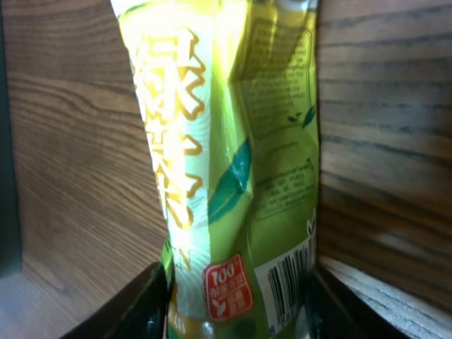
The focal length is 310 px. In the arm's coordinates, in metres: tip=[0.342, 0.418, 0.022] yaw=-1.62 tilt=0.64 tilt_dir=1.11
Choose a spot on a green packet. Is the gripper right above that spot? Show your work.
Green packet: pixel (221, 52)
Spot straight below the gripper: (235, 280)
Error right in the picture ≈ 0.006 m (as if seen from straight overhead; perspective puts the point's pixel left of the landing spot)
Error up in the picture ≈ 0.064 m
Picture right, in the arm's axes = (cos(yaw), sin(yaw)) = (cos(-1.62), sin(-1.62)) = (-0.049, -0.999)
Picture up, in the arm's axes = (-sin(yaw), cos(yaw)) = (0.999, -0.049)
Move = error right × picture right + error up × picture up = 0.006 × (-0.049, -0.999) + 0.064 × (0.999, -0.049) = (0.064, -0.009) m
New position = tip + move = (0.342, 0.418) + (0.064, -0.009) = (0.406, 0.409) m
Length of the move = √(0.064² + (-0.009)²) = 0.065 m
Lined up (within 0.02 m)? 0.065 ≥ 0.02, so no
